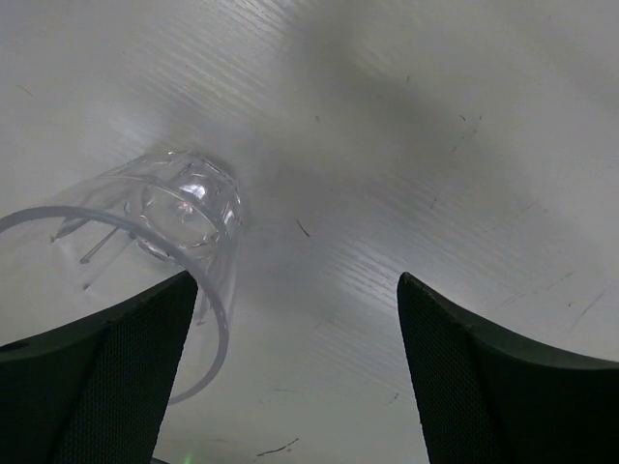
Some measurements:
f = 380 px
Input: Compared with the spot at pixel (158, 388), is the spot at pixel (316, 62) farther from the camera? True or false?
Output: true
Input: Range to the spot at pixel (519, 59), in inches?
Output: Looks like 6.4 in.
Input: Where along the depth axis is the spot at pixel (467, 130), counting from the camera, in inches?
Output: It's roughly 7.0 in from the lens.
Input: I want to know how far the spot at pixel (211, 136) is from the camera. (Unit: inches)
Output: Close to 7.2 in.
Input: What is the depth value of the spot at pixel (329, 362), in inches?
Output: Looks like 9.9 in.
Input: For the log: distance between the spot at pixel (468, 41) and the spot at pixel (329, 362), in inches?
Output: I'd say 7.8 in.
